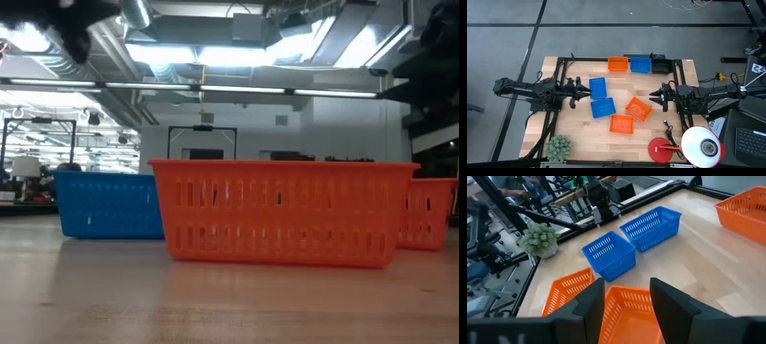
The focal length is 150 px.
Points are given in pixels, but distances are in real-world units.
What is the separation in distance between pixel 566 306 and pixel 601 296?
24 mm

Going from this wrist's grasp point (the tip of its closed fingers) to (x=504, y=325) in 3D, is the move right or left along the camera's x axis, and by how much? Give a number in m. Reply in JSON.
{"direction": "left", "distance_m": 0.035}

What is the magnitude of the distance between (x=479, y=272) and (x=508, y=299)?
1.402 feet

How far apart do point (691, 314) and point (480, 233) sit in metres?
0.804

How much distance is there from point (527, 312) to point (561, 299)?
0.354ft

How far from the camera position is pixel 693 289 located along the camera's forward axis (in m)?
0.268

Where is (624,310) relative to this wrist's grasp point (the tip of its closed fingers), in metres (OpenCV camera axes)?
(0.008, 0.078, 0.178)

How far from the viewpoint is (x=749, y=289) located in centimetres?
23.3

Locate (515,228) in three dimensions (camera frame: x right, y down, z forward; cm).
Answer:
(-38.8, -12.1, 58.8)

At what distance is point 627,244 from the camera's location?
0.382 meters

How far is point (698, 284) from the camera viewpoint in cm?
27.2

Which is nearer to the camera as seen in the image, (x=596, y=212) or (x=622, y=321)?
(x=622, y=321)

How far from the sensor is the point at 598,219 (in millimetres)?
641

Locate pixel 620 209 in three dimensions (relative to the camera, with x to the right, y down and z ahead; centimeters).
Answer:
(2.8, -21.7, 65.2)

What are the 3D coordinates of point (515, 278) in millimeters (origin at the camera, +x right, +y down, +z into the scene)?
(-1427, 285, 2167)

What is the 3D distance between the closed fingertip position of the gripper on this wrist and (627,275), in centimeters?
25.1

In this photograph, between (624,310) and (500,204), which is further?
(500,204)

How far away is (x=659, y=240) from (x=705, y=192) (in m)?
0.281

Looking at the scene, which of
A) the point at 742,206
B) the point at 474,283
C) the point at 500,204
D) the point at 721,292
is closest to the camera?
the point at 721,292

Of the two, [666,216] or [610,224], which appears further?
[610,224]

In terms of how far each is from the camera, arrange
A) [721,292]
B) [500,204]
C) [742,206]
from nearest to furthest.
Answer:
1. [721,292]
2. [742,206]
3. [500,204]

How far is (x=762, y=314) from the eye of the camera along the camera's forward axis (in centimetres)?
20.4

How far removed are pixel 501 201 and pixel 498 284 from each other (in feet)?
7.253

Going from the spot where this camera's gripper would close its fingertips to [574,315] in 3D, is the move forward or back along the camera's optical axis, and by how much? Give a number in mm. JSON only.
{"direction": "back", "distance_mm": 53}

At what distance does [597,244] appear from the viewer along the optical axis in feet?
1.463

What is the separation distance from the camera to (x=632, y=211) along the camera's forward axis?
0.632 meters

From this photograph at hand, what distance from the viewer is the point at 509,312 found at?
39.8 cm
